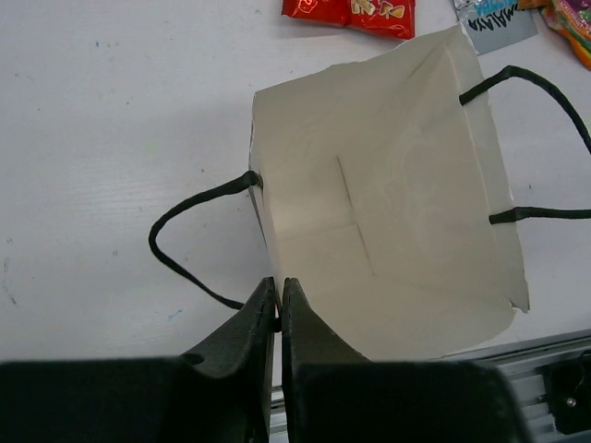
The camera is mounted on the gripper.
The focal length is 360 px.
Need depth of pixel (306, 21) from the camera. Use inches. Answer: 14.5 inches
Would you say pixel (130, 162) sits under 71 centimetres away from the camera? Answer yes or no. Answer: Yes
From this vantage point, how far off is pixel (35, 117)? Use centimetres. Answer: 33.0 centimetres
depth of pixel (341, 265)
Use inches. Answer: 13.8 inches
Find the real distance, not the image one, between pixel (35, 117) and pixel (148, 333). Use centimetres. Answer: 22.6 centimetres
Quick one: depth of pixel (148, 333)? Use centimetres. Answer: 33.4 centimetres
